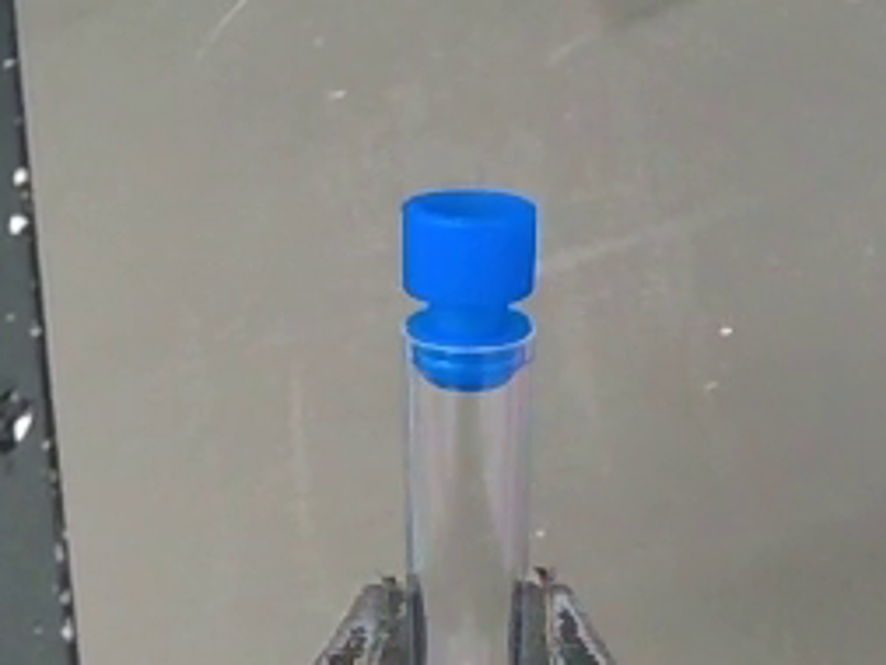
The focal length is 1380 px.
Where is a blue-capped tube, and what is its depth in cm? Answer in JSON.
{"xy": [474, 243], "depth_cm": 12.2}
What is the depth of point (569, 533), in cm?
35.6
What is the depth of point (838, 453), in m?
0.349
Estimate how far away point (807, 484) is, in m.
0.348
